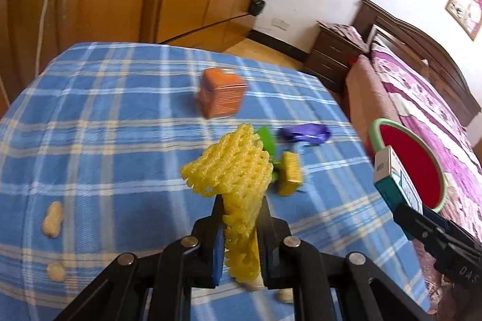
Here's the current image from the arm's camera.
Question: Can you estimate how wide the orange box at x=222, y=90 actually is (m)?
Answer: 0.054m.

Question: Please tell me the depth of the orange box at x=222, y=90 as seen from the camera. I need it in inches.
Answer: 9.3in.

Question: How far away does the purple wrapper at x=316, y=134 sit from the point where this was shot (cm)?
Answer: 28.1cm.

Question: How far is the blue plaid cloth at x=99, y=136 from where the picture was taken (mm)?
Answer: 193mm.

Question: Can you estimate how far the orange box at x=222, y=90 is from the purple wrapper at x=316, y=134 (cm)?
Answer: 14.0cm.

